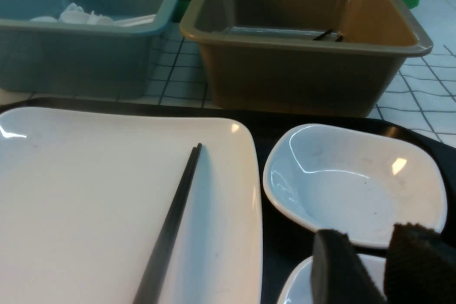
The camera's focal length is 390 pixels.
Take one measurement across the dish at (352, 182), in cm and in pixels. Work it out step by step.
Real size ≈ 13.0 cm
Edge pixels: (264, 169), (447, 206)
Apparent size = √((447 - 264)² + (206 - 169)²) = 187 px
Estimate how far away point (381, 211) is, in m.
0.299
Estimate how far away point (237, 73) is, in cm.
37.6
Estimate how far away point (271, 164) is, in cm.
30.9
